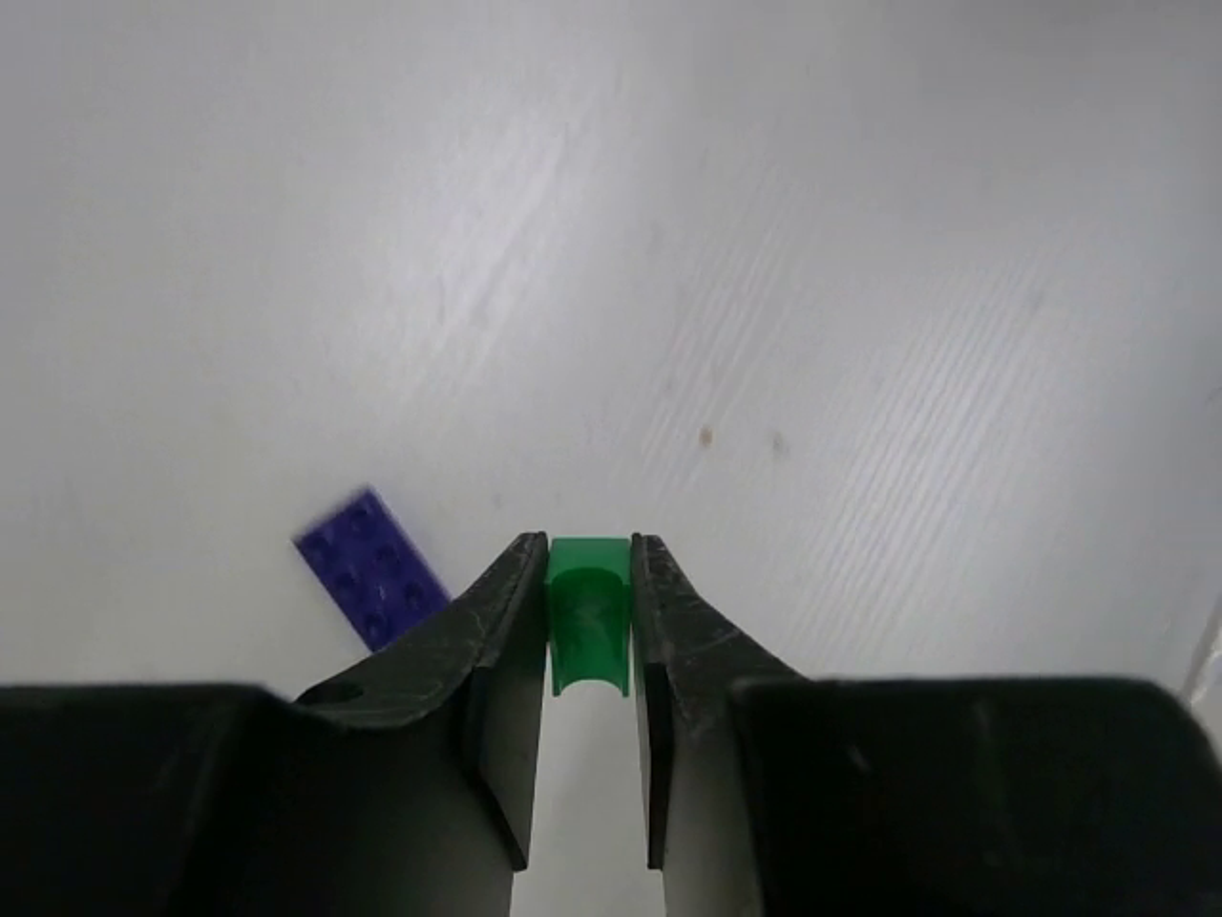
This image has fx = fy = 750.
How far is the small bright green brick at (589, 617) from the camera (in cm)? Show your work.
True span ≈ 2.4 cm
Endpoints: (589, 539), (589, 679)
Span in pixels = 679 - 539 = 140 px
Distance = focal length × true span / span in pixels = 750 × 2.4 / 140 = 12.9 cm
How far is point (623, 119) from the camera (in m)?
0.28
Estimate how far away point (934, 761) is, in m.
0.03
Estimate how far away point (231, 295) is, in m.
0.26
